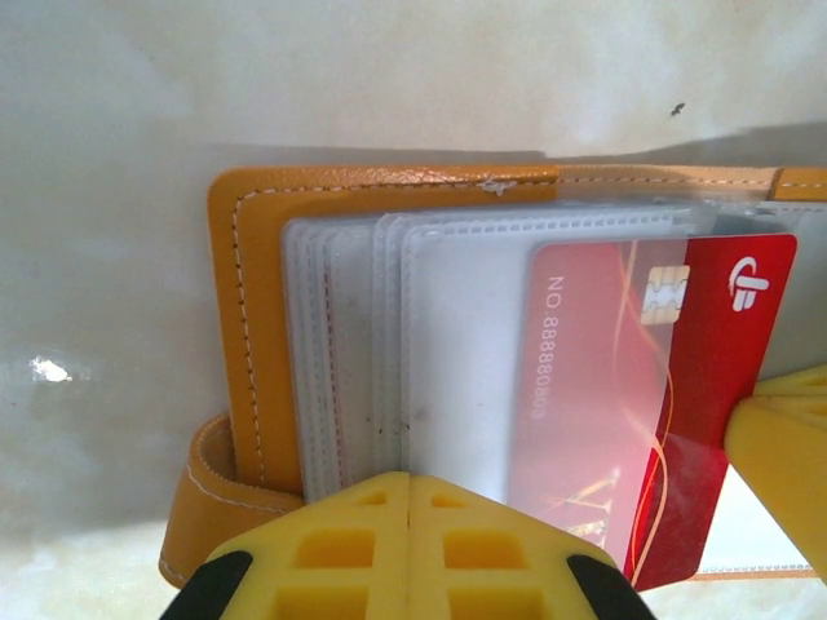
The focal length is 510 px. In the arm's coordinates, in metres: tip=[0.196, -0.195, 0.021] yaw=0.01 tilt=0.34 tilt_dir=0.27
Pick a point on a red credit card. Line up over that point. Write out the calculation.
Red credit card: at (648, 332)
Going straight down, the gripper lands at: (391, 462)
Offset right in the picture ~ 0.044 m
Offset up in the picture ~ 0.030 m
Picture right, in the arm's axes = (cos(yaw), sin(yaw)) = (cos(0.01), sin(0.01)) = (1.000, 0.010)
Picture up, in the arm's axes = (-sin(yaw), cos(yaw)) = (-0.010, 1.000)
Move = offset right * picture right + offset up * picture up = 0.044 * (1.000, 0.010) + 0.030 * (-0.010, 1.000) = (0.044, 0.030) m
Target = tip + move = (0.196, -0.195) + (0.044, 0.030) = (0.240, -0.165) m
Distance to move = sqrt(0.044**2 + 0.030**2) = 0.053 m
Lined up to begin with (within 0.02 m)? 0.053 >= 0.02, so no
